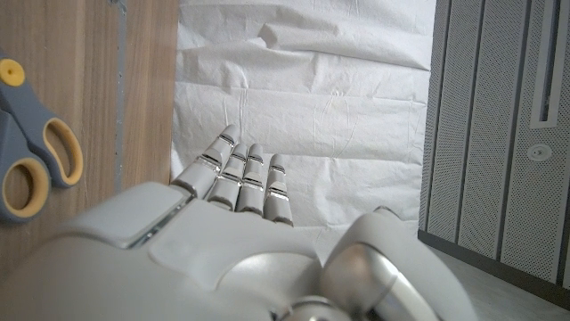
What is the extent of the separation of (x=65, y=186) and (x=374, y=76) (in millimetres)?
778

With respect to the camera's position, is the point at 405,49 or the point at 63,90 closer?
the point at 63,90

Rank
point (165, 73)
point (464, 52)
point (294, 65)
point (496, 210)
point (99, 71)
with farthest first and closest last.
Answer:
point (464, 52), point (496, 210), point (294, 65), point (165, 73), point (99, 71)

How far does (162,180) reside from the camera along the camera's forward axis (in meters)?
0.49

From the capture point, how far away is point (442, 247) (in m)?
1.34

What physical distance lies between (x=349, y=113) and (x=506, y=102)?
1.06 meters

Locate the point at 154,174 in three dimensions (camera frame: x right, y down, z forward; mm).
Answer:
(-294, 14, 438)

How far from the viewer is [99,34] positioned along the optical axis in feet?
0.79

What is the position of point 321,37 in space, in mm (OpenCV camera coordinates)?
(103, -362, 600)

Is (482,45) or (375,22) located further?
(482,45)

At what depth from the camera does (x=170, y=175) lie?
0.54m

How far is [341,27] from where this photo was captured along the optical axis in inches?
23.89

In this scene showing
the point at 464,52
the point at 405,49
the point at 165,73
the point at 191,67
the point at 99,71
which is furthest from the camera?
the point at 464,52

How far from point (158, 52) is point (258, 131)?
0.28 metres

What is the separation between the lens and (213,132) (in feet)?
1.84

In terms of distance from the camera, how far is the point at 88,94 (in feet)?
0.75

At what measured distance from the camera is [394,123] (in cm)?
71.1

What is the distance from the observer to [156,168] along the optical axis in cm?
44.5

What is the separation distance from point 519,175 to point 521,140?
16.3 centimetres

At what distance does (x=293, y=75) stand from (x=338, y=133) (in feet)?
0.74

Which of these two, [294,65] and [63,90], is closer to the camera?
[63,90]

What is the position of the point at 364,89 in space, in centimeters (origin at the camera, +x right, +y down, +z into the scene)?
(26.6, -24.7, 68.0)

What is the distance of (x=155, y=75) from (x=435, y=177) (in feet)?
5.43
